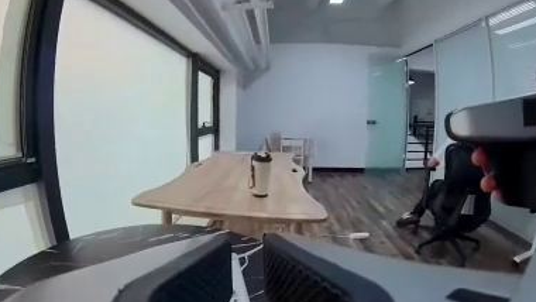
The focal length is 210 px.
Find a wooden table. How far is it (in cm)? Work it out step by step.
Location: (224, 192)
Edge pixels: (144, 191), (311, 195)
Size in pixels = √((311 - 144)² + (195 - 191)²) = 167 px
Real size ≈ 75.8 cm
Distance from the camera = focal length · real size / size in pixels = 210 · 75.8 / 167 = 95.3 cm
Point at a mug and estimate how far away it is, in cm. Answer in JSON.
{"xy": [260, 170], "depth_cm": 88.3}
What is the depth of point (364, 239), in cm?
172.1
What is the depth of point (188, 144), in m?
2.23
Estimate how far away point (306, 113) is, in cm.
378.3
